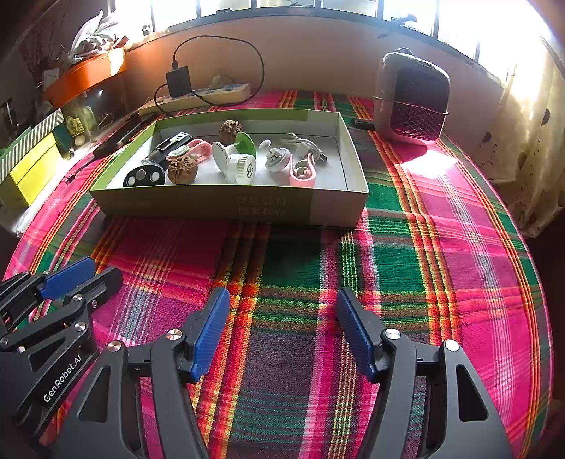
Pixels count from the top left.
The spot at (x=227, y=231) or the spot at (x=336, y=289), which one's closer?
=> the spot at (x=336, y=289)
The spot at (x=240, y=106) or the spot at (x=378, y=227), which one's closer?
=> the spot at (x=378, y=227)
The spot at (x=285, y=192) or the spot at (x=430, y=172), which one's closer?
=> the spot at (x=285, y=192)
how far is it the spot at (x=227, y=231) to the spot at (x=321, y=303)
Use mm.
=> 83 millimeters
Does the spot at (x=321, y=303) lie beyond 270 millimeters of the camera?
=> no
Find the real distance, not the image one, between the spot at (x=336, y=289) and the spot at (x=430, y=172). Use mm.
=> 208 millimeters
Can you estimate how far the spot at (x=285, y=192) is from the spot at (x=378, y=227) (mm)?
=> 81 millimeters
